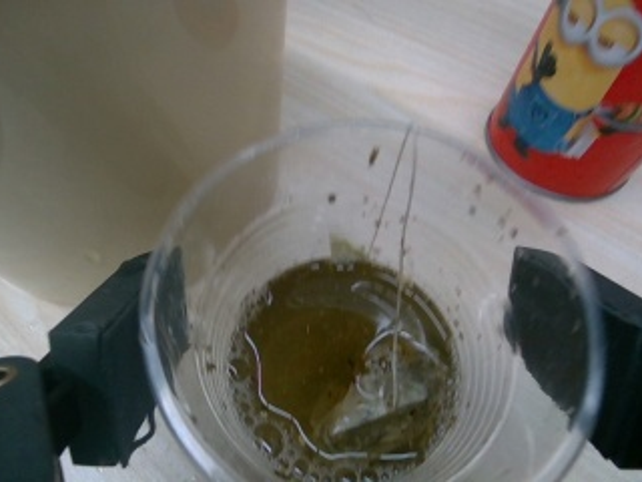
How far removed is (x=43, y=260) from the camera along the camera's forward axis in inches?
4.98

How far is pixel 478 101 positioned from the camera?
0.226 m

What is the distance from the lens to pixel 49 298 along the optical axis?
15.6cm

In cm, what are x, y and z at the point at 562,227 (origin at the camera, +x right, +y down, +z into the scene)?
(9.5, -0.5, 17.5)

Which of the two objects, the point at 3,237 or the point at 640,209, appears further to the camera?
the point at 640,209

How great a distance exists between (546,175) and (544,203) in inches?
0.53

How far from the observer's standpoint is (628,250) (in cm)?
18.5

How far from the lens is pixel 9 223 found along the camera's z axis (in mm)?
109

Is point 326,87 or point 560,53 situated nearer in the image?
point 560,53

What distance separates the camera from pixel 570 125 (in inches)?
6.55

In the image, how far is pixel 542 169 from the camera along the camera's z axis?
0.614 ft

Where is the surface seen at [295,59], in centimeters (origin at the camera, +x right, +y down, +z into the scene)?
(-1.4, -9.8, 23.5)

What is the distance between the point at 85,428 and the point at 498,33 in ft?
0.923

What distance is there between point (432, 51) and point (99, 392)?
0.244 meters

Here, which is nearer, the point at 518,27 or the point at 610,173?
the point at 610,173

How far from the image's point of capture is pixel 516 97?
184 millimetres

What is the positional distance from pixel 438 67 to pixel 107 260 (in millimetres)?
198
